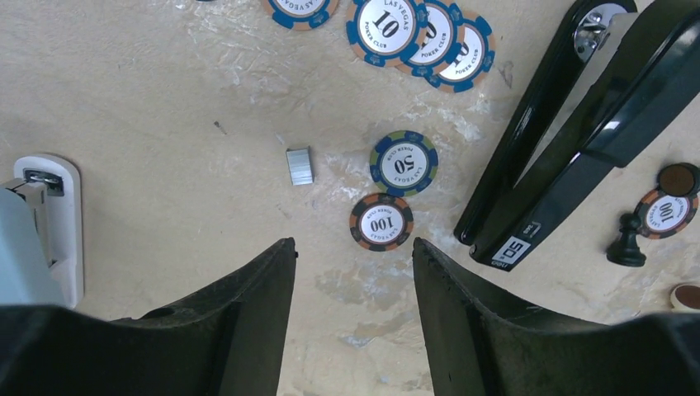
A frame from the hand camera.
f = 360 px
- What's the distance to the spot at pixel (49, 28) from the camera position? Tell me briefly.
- The estimated depth of the spot at pixel (49, 28) from the camera is 17.3 cm.
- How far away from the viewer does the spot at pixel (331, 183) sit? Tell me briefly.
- From where the picture was taken, the spot at pixel (331, 183) is about 21.3 cm away.
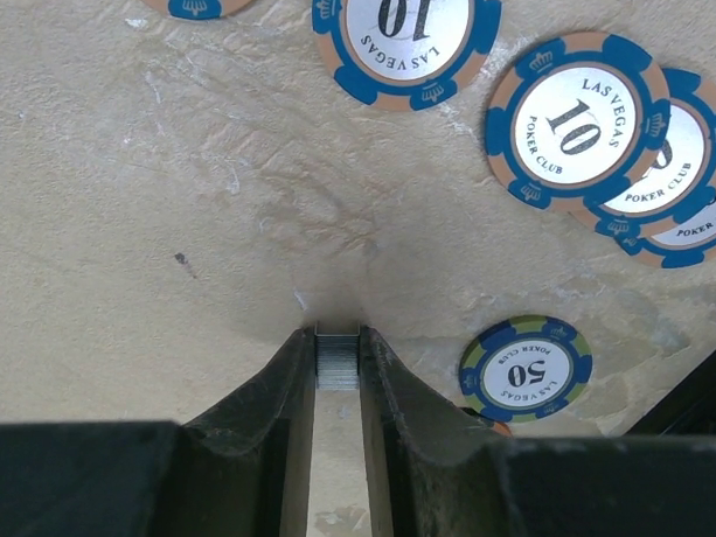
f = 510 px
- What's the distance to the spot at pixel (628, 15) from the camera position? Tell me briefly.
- The estimated depth of the spot at pixel (628, 15) from the camera is 11.1 cm.
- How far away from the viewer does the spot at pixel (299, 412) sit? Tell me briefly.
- From where the picture was taken, the spot at pixel (299, 412) is about 9.2 cm away.
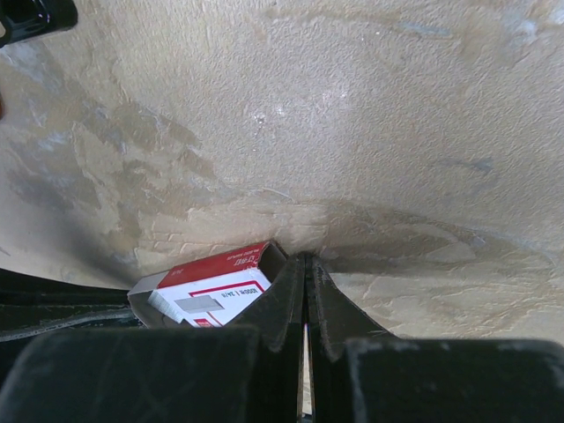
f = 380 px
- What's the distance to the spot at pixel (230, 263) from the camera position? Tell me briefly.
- The estimated depth of the spot at pixel (230, 263) from the camera is 15.4 cm.
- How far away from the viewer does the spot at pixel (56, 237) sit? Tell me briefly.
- From where the picture was taken, the spot at pixel (56, 237) is about 21.6 cm away.
